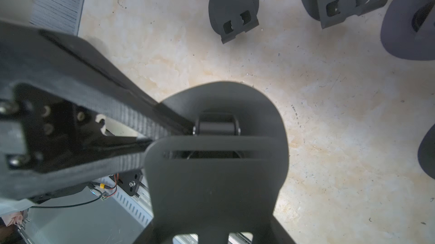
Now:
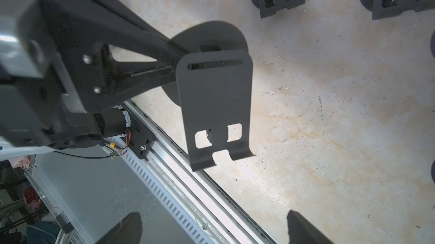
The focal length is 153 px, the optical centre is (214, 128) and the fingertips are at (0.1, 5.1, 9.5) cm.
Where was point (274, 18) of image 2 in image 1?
[236, 41]
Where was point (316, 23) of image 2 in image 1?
[275, 39]
